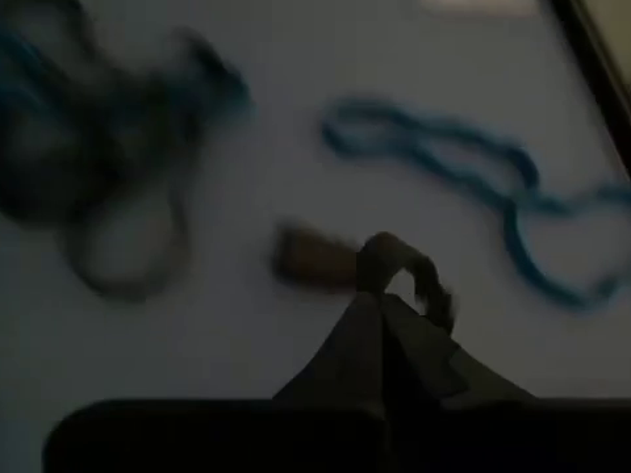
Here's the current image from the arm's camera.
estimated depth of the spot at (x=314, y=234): 22.3 cm
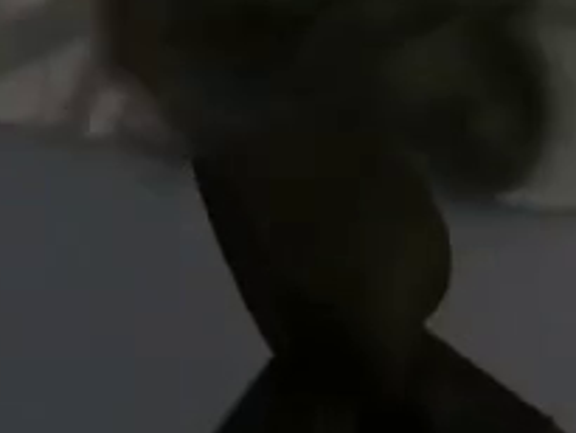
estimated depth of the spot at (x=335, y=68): 26.7 cm
